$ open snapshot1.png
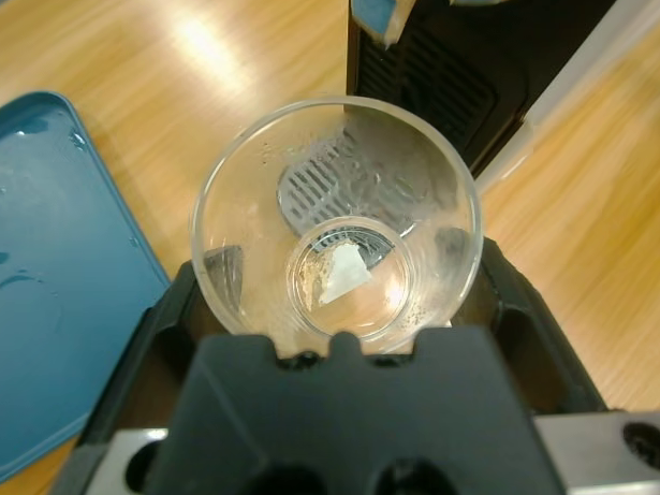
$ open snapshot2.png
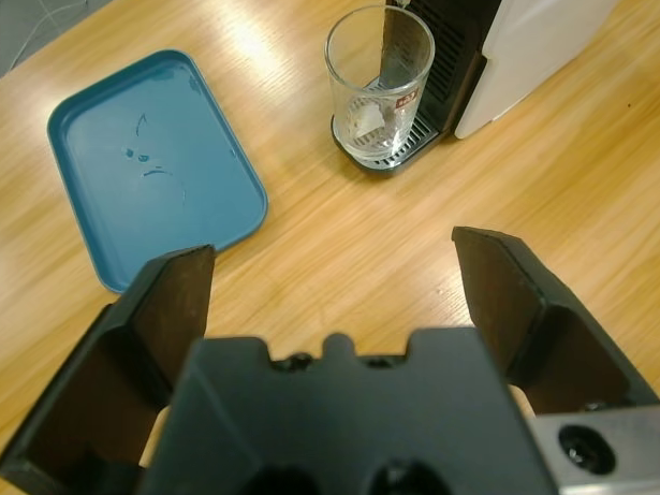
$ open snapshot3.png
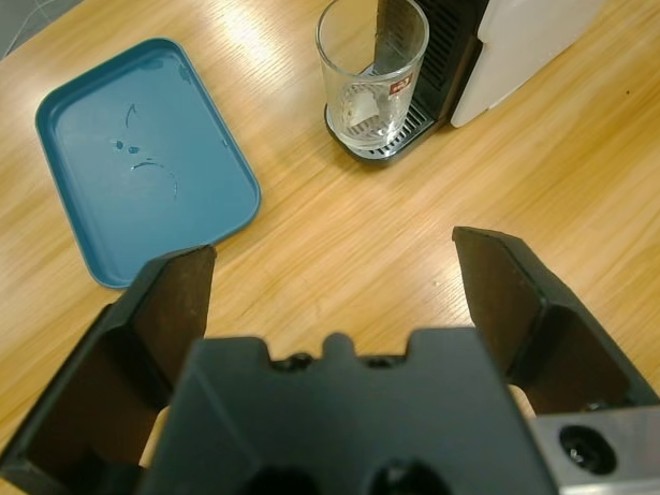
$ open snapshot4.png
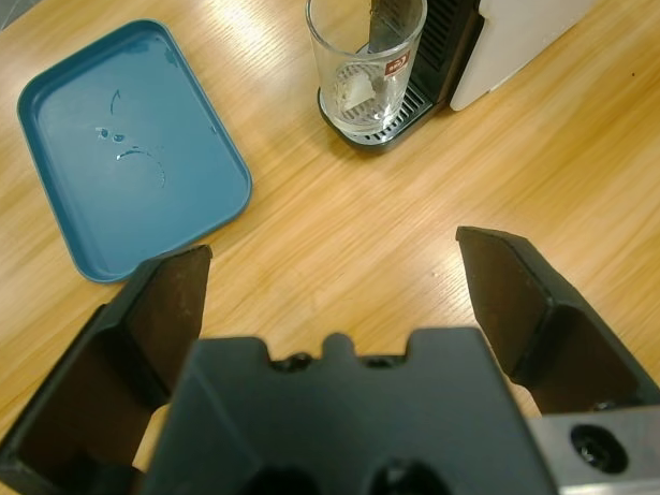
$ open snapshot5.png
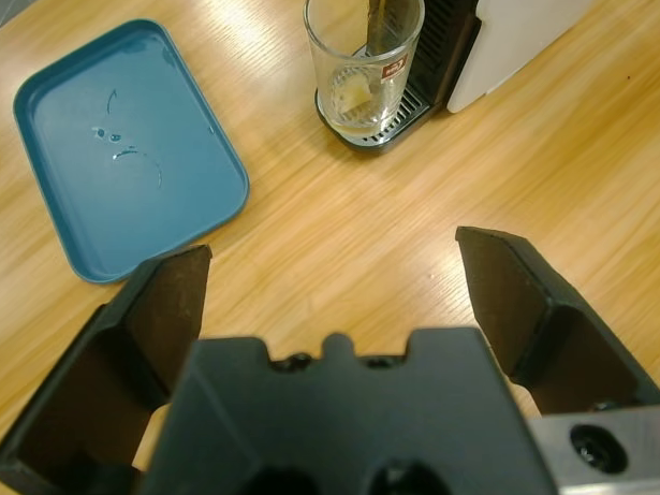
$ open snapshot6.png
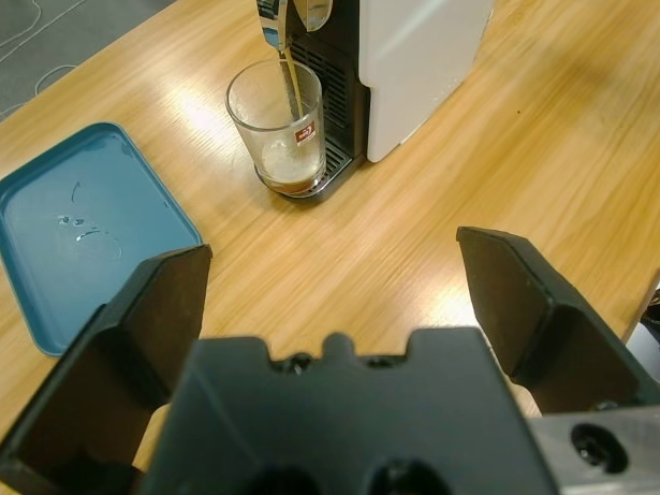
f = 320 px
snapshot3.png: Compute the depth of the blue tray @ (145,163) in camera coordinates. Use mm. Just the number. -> 321
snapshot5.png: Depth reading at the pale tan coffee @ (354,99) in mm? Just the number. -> 231
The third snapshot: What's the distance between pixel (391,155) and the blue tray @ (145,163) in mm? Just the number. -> 238
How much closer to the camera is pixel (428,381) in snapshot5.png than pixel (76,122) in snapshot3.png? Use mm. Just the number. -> 292
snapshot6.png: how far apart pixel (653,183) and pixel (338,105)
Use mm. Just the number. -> 330
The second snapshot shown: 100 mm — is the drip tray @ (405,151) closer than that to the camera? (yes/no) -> no
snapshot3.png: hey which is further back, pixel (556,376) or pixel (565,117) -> pixel (565,117)
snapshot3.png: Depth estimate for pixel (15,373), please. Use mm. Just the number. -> 276
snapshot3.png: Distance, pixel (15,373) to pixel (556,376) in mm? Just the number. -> 402
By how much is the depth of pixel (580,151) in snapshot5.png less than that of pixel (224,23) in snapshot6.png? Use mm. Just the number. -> 176
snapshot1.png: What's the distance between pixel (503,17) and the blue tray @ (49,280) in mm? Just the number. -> 276
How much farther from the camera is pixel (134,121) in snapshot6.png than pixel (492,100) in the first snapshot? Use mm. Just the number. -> 273
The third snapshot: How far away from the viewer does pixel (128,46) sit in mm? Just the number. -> 364
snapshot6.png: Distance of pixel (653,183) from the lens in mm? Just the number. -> 318
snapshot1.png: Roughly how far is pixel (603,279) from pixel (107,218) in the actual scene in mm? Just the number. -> 340
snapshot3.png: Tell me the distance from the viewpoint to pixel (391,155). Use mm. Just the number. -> 283
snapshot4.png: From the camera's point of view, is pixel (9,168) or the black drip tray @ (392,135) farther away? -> pixel (9,168)
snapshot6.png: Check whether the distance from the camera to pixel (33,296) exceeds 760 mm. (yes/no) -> no
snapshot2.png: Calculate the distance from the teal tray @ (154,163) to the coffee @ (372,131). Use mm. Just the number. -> 225
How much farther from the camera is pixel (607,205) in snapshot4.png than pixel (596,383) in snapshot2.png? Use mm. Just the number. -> 207
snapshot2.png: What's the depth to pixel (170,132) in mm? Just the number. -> 340
